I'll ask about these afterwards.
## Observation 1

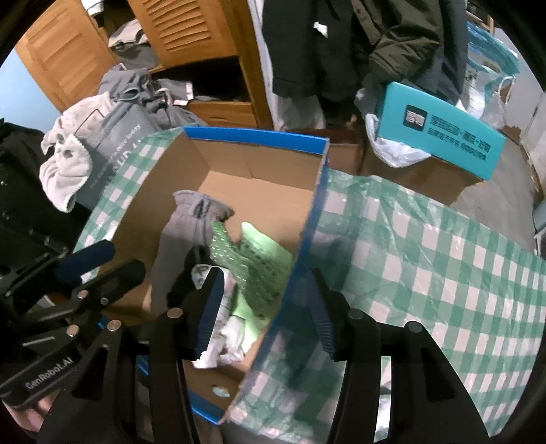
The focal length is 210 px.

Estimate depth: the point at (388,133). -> 15.0in.
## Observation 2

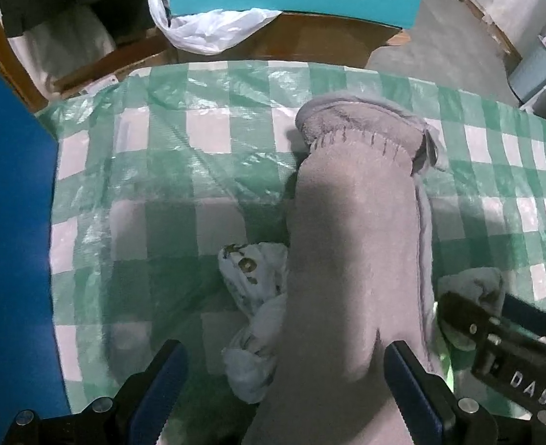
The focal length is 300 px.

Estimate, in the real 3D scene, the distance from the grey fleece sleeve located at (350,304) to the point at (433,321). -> 2.8in
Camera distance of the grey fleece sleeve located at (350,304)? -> 4.4in, roughly.
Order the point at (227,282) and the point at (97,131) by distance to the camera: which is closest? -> Going with the point at (227,282).
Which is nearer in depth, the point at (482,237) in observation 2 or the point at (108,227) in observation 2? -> The point at (108,227) in observation 2, I think.
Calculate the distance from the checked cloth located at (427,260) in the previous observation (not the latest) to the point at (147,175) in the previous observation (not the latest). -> Looks like 16.6in.
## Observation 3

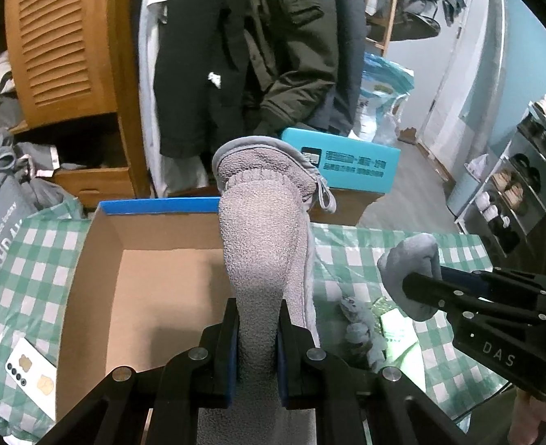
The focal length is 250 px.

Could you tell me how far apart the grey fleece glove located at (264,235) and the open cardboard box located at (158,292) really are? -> It comes to 11.1in.
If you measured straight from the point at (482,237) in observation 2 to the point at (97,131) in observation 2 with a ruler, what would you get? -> I'd say 12.4in.
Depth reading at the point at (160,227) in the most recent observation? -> 13.2in, roughly.
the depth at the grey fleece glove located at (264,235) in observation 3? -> Depth: 4.7in.
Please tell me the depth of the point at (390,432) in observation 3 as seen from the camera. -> Roughly 1.7in from the viewpoint.
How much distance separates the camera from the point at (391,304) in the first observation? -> Around 8.9in.
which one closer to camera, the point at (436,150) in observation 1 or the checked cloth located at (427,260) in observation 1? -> The checked cloth located at (427,260) in observation 1 is closer.
